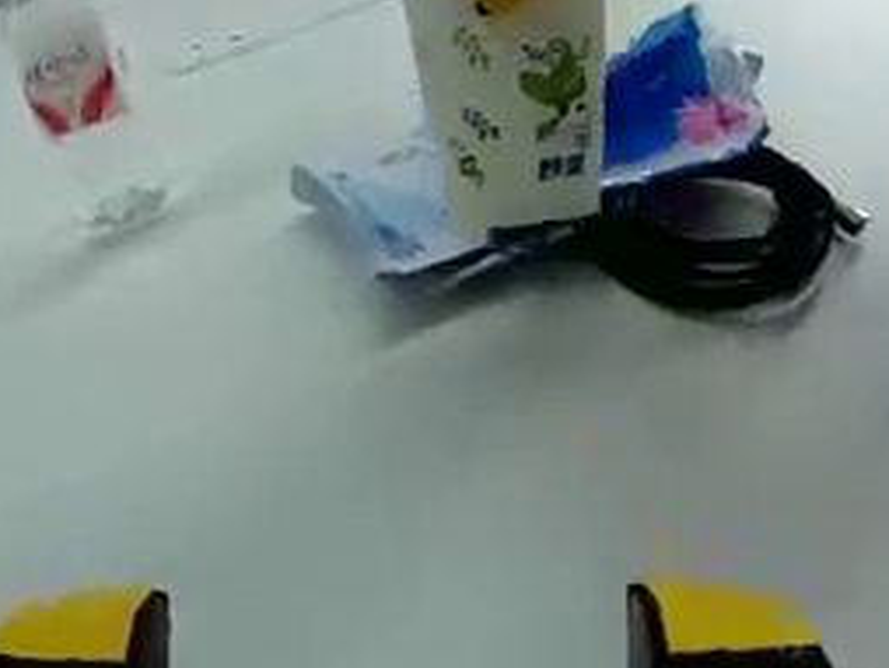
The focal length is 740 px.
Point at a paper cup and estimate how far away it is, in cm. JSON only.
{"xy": [519, 99], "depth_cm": 21.0}
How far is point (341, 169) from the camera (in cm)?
34.9
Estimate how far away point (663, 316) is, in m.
0.264
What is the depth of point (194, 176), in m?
0.404
